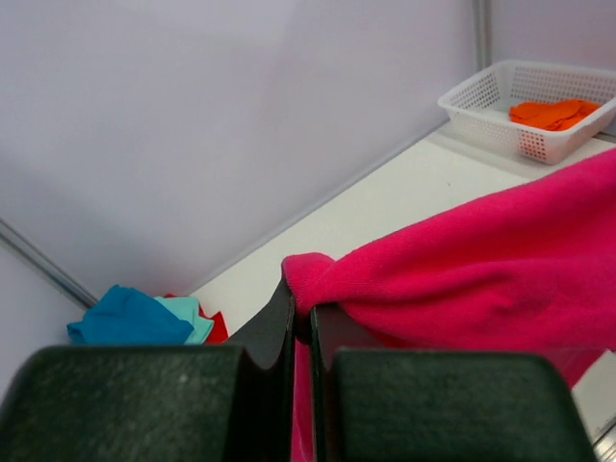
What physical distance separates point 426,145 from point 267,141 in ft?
1.464

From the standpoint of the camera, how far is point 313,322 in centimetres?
9.4

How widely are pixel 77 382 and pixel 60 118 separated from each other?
2.583 ft

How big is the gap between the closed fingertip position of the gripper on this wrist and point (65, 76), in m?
0.700

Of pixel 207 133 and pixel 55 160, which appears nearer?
pixel 55 160

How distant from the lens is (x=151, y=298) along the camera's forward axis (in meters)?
0.740

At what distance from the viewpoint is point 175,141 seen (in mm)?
773

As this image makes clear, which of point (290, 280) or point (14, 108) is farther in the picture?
point (14, 108)

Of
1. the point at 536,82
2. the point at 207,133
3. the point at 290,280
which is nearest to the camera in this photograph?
the point at 290,280

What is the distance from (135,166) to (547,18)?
98.3 cm

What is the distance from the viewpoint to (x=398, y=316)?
12.3cm

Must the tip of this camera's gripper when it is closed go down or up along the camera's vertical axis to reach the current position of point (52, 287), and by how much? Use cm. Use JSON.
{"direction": "down", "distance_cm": 9.1}

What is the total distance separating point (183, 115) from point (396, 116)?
0.559m

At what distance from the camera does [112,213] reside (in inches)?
30.63

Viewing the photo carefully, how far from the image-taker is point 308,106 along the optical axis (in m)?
0.882

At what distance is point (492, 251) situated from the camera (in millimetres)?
132

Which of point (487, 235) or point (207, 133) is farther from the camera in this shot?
point (207, 133)

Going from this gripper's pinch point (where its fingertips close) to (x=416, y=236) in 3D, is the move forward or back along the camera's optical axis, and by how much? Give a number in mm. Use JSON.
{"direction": "back", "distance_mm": 25}

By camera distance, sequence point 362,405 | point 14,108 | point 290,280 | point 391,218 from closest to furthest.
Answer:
point 362,405
point 290,280
point 14,108
point 391,218

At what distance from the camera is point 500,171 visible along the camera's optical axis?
85.9cm

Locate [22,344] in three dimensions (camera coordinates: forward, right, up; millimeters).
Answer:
(572, -439, -170)

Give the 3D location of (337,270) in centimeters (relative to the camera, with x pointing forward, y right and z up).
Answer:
(11.8, 0.9, -1.2)

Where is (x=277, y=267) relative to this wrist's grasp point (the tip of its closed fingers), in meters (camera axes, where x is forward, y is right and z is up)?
(0.741, -0.070, -0.062)

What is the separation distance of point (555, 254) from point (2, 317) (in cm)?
70.9

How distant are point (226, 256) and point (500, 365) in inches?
37.64

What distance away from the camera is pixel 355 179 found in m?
1.031

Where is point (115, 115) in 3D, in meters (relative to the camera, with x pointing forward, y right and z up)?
(0.701, -0.363, 0.219)
